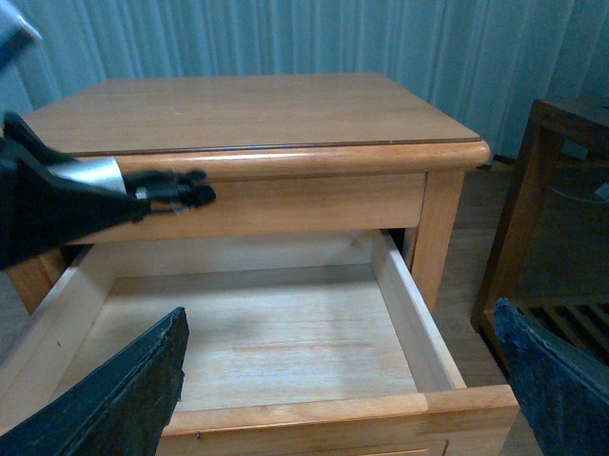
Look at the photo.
end effector lateral offset to the drawer @ <409, 304> (mm; positive means left): -90
fingertips to the drawer @ <409, 304> along approach axis (mm): 200
